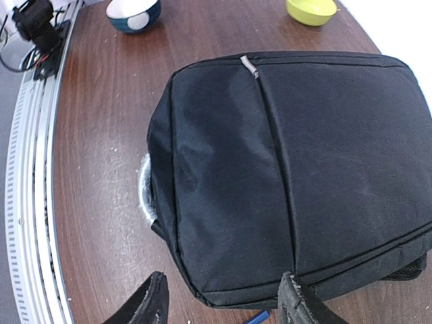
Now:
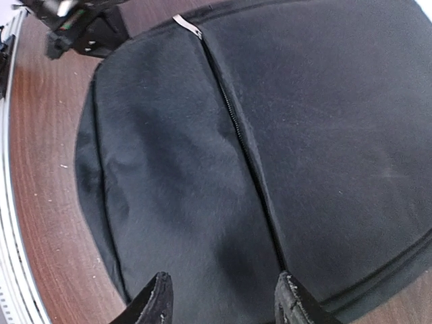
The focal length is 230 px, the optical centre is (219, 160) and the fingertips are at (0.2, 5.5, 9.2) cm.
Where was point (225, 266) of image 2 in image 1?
[256, 229]
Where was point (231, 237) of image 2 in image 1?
[262, 211]
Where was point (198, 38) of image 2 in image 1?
[254, 77]
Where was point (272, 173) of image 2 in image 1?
[295, 175]
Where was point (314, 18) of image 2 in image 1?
[336, 82]
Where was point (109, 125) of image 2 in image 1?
[184, 122]
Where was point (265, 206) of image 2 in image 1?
[287, 195]
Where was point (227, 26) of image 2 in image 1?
[277, 74]
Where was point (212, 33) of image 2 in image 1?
[267, 77]
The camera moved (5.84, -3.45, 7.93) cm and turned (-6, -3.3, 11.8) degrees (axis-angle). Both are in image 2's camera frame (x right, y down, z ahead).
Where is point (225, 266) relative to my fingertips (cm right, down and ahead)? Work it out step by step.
Same point in image 1: (256, 229)
Lens distortion: small
With the camera's turn undone = (256, 229) rotated by (6, 3.3, -11.8) degrees = (279, 194)
Parallax in y = 194 - 266 = -72 px
Pixels from centre = 194 - 160 = 34 px
Depth = (focal length · move down - pixels from centre · move ahead) / parallax = (230 · (-3.45) - 34 · 7.93) / (-72) = (-793.5 - 269.62) / (-72) = -1063.12 / (-72) = 14.8 cm
Right of the camera ≈ 0.4 cm
Down from the camera ≈ 7.3 cm
Offset = (right, down, depth) - fingertips = (0.4, 7.3, 14.8) - (0.2, 5.5, 9.2) = (0.2, 1.8, 5.6) cm
Between the fingers? no
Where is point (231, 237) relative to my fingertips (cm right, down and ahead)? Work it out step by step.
Same point in image 1: (262, 211)
Lens distortion: small
With the camera's turn undone = (262, 211) rotated by (6, 3.3, -11.8) degrees = (282, 176)
Parallax in y = 176 - 237 = -61 px
Pixels from centre = 176 - 160 = 16 px
Depth = (focal length · move down - pixels from centre · move ahead) / parallax = (230 · (-3.45) - 16 · 7.93) / (-61) = (-793.5 - 126.88) / (-61) = -920.38 / (-61) = 15.1 cm
Right of the camera ≈ 0.8 cm
Down from the camera ≈ 5.3 cm
Offset = (right, down, depth) - fingertips = (0.8, 5.3, 15.1) - (0.2, 5.5, 9.2) = (0.6, -0.2, 5.9) cm
Between the fingers? no
